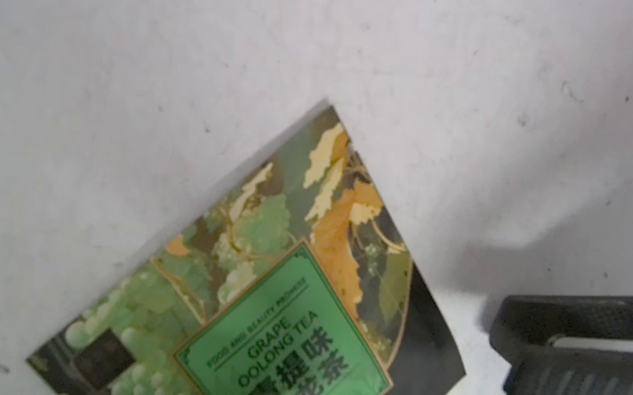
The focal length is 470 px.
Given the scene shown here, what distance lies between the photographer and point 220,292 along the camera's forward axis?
0.100m

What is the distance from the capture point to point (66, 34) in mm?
72

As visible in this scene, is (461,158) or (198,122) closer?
(198,122)

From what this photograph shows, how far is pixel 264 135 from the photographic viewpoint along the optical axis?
96 mm

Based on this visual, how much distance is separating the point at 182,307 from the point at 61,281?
0.025 metres

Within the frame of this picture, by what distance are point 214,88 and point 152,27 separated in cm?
1.6

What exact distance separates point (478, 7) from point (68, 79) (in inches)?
3.54

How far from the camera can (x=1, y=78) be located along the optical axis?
6.8 cm

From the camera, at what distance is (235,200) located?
0.096 meters

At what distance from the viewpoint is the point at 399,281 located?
0.411 ft

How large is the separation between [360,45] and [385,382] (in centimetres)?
8.2

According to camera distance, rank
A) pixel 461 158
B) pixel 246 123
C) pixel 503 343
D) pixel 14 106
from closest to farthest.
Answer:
pixel 14 106
pixel 246 123
pixel 461 158
pixel 503 343

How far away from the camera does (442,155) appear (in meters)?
0.121

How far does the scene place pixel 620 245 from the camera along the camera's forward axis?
0.542 ft

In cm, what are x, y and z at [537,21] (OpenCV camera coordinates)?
(5.1, -4.0, 12.3)

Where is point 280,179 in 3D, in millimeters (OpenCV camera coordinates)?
(-8, -4, 101)

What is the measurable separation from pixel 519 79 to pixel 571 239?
0.053 meters

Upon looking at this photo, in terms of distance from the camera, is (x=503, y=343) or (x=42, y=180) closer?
(x=42, y=180)

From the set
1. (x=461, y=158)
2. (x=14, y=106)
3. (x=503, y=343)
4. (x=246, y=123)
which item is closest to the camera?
(x=14, y=106)

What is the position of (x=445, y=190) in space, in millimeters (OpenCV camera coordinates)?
(31, -2, 124)

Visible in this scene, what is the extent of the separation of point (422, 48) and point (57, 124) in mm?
78

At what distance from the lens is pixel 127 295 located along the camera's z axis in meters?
0.089

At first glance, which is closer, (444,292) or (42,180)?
(42,180)
